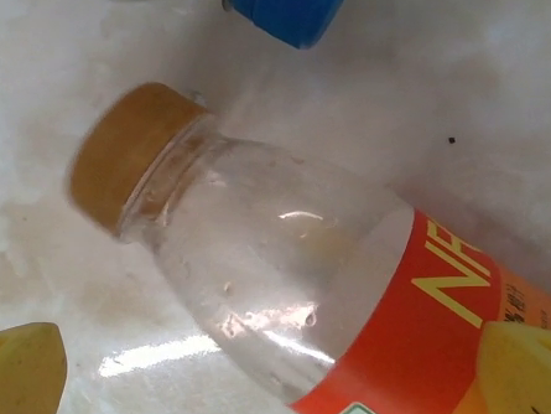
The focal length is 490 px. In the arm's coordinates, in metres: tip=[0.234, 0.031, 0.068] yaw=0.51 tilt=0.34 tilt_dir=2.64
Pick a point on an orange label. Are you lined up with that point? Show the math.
Orange label: pixel (400, 396)
Where the gripper would land: (279, 320)
Gap right in the picture ≈ 0.025 m
Gap up in the picture ≈ -0.009 m
Picture right, in the arm's axes = (cos(yaw), sin(yaw)) = (cos(0.51), sin(0.51)) = (0.873, 0.488)
Picture up, in the arm's axes = (-sin(yaw), cos(yaw)) = (-0.488, 0.873)
Move = gap right × picture right + gap up × picture up = 0.025 × (0.873, 0.488) + (-0.009) × (-0.488, 0.873) = (0.026, 0.004) m
Target = tip + move = (0.234, 0.031) + (0.026, 0.004) = (0.260, 0.035) m
Distance to move = √(0.026² + 0.004²) = 0.026 m
Lined up (within 0.02 m)? 0.026 ≥ 0.02, so no
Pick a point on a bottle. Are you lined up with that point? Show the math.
Bottle: pixel (346, 300)
Where the gripper would land: (279, 320)
Gap right in the picture ≈ 0.014 m
Gap up in the picture ≈ 0.006 m
Picture right, in the arm's axes = (cos(yaw), sin(yaw)) = (cos(0.51), sin(0.51)) = (0.873, 0.488)
Picture up, in the arm's axes = (-sin(yaw), cos(yaw)) = (-0.488, 0.873)
Move = gap right × picture right + gap up × picture up = 0.014 × (0.873, 0.488) + 0.006 × (-0.488, 0.873) = (0.009, 0.012) m
Target = tip + move = (0.234, 0.031) + (0.009, 0.012) = (0.243, 0.043) m
Distance to move = √(0.009² + 0.012²) = 0.015 m
Lined up (within 0.02 m)? 0.015 < 0.02, so yes
